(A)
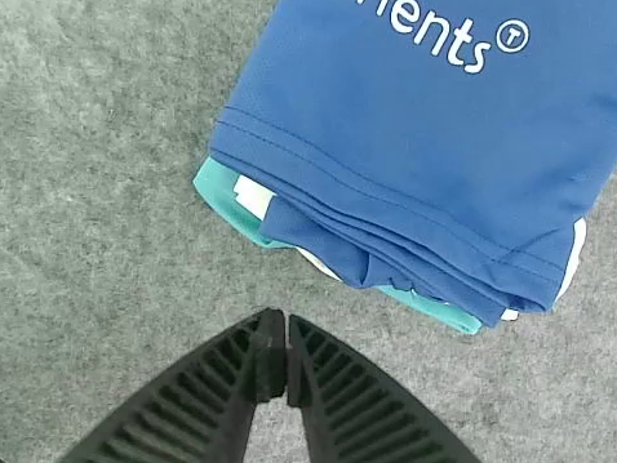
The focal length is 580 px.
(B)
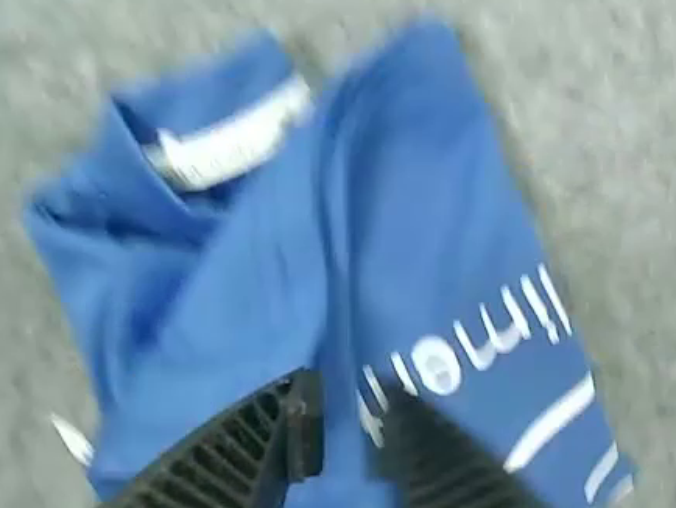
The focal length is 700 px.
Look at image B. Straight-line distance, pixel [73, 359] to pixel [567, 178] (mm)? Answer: 149
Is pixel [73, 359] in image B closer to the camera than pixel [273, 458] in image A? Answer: Yes
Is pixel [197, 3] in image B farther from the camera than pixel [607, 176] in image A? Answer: No
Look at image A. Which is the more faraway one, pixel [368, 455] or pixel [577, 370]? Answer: pixel [577, 370]
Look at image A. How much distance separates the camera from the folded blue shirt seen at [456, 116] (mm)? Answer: 228
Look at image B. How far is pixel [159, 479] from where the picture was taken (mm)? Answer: 100
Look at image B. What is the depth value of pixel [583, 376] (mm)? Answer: 190
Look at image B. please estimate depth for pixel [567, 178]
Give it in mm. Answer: 198
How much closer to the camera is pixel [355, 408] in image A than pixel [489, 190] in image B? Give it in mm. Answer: 82
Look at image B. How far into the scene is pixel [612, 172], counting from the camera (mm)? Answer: 198
